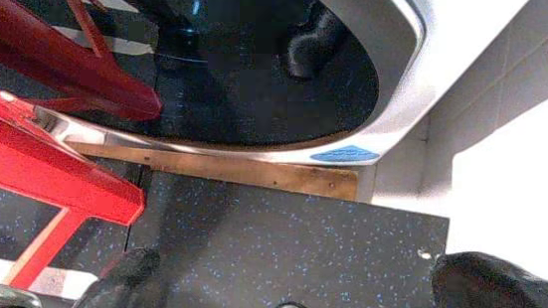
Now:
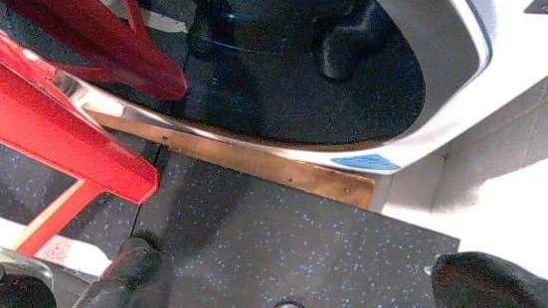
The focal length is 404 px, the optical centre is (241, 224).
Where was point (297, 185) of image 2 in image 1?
[282, 186]
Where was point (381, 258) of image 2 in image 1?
[374, 247]
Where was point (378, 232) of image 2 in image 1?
[367, 222]
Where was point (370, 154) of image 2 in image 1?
[346, 146]
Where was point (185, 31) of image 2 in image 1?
[152, 52]
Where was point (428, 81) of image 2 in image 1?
[378, 67]
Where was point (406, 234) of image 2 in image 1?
[395, 220]
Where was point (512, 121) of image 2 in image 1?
[481, 96]
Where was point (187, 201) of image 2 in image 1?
[175, 216]
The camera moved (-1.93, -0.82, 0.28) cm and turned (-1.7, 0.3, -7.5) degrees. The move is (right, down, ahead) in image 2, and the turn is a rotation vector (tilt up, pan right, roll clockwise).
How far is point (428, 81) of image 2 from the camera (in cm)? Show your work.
Match in image 1: (378, 67)
Lens distortion: small
Without the rotation = (378, 67) rotated by (1.7, -0.3, 7.5) degrees = (397, 73)
Disparity in x = 397 - 428 = -31 px
Pixels from centre = 397 - 241 = 156 px
Depth = (focal length · move right - pixels from centre · move ahead) / disparity = (404 · (-1.93) - 156 · 0.28) / (-31) = (-779.72 - 43.68) / (-31) = -823.4 / (-31) = 26.6 cm
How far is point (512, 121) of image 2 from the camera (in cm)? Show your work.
Match in image 1: (481, 96)
Lens distortion: small
Without the rotation = (481, 96) rotated by (1.7, -0.3, 7.5) degrees = (496, 116)
Disparity in x = 496 - 512 = -16 px
Pixels from centre = 496 - 241 = 255 px
Depth = (focal length · move right - pixels from centre · move ahead) / disparity = (404 · (-1.93) - 255 · 0.28) / (-16) = (-779.72 - 71.4) / (-16) = -851.12 / (-16) = 53.2 cm
